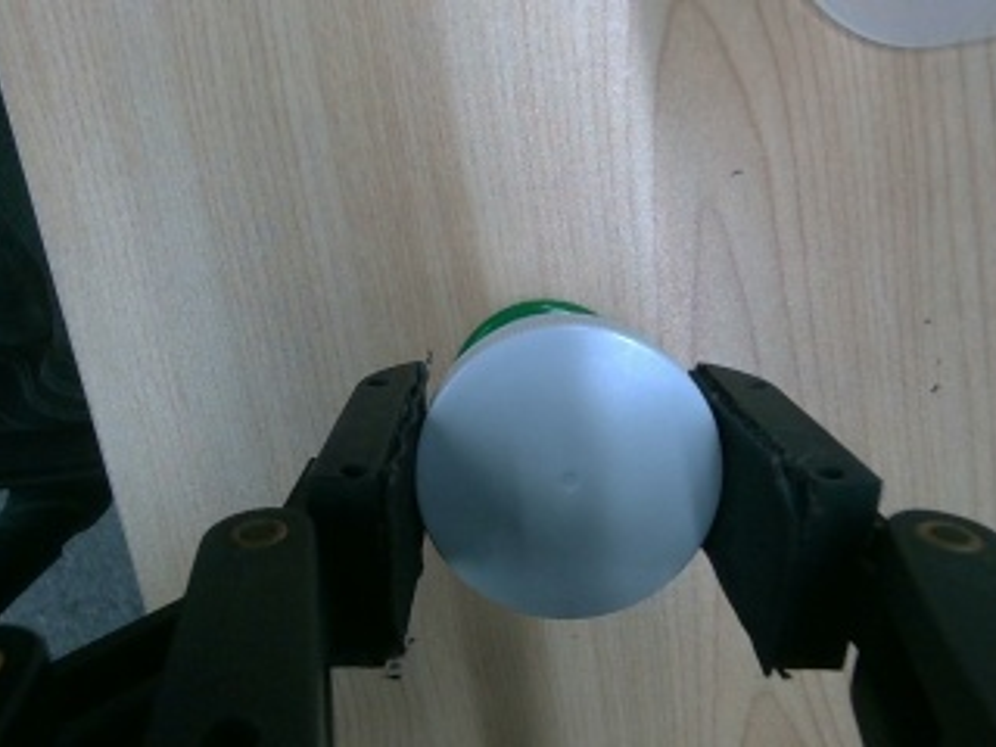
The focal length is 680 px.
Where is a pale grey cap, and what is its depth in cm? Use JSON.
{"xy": [564, 499], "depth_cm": 8.5}
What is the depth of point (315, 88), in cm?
13.0
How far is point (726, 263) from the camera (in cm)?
13.5
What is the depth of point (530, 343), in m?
0.083
